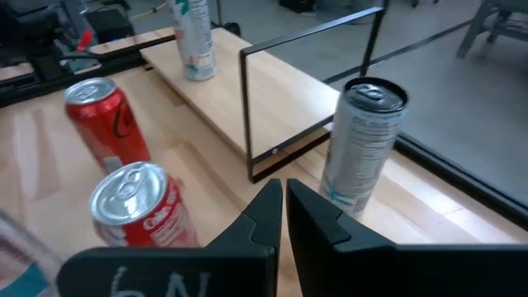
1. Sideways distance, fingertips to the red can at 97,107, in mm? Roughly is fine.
Probably 188 mm left.
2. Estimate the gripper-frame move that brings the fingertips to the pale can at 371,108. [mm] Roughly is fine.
75 mm right, 10 mm up and 113 mm forward to reach the pale can at 371,108.
